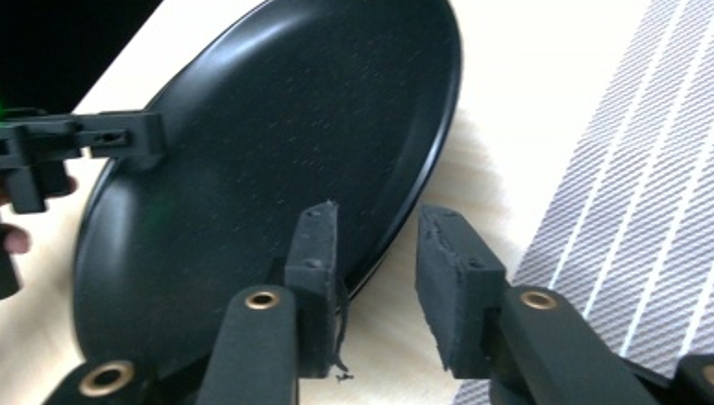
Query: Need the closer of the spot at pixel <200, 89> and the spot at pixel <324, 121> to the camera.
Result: the spot at pixel <324, 121>
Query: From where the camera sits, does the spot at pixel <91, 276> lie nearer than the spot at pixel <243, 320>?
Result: nope
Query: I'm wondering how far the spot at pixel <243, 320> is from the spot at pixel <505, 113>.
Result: 0.161 m
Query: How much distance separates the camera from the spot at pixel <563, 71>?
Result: 0.184 m
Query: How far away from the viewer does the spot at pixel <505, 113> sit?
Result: 0.187 m
